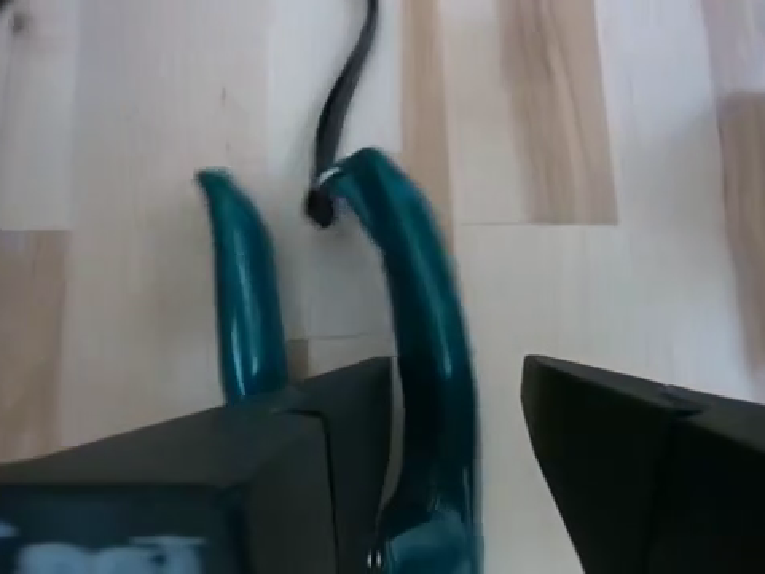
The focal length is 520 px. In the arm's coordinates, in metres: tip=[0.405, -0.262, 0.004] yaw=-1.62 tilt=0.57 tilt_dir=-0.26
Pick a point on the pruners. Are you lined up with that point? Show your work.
Pruners: at (418, 319)
Where the gripper would land: (460, 382)
Gap right in the image ≈ -0.010 m
Gap up in the image ≈ 0.014 m
Image right, in the arm's axes = (cos(yaw), sin(yaw)) = (cos(-1.62), sin(-1.62)) = (-0.049, -0.999)
Image up, in the arm's axes = (-sin(yaw), cos(yaw)) = (0.999, -0.049)
Move = gap right · image right + gap up · image up = -0.010 · (-0.049, -0.999) + 0.014 · (0.999, -0.049) = (0.014, 0.009) m
Goal = tip + move = (0.405, -0.262) + (0.014, 0.009) = (0.419, -0.253) m
Length of the move = √(0.014² + 0.009²) = 0.017 m
Lined up (within 0.02 m)? 0.017 < 0.02, so yes
